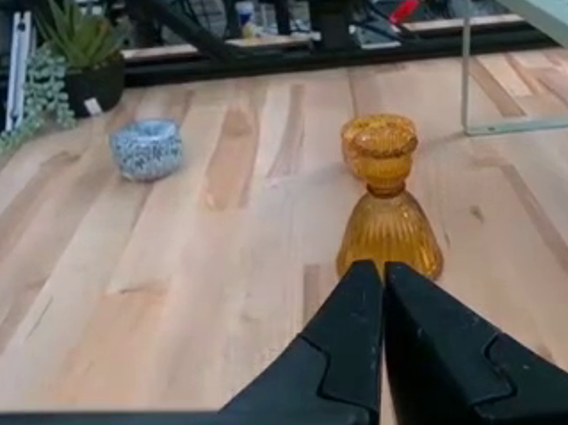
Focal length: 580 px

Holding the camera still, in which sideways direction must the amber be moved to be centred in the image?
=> left
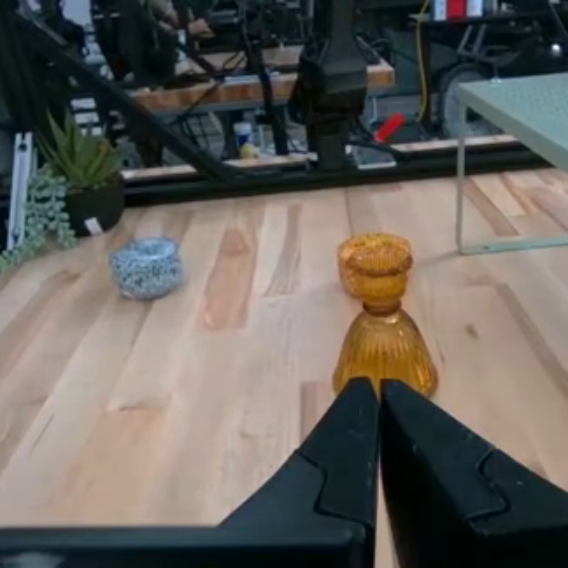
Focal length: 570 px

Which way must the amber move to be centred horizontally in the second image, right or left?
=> left
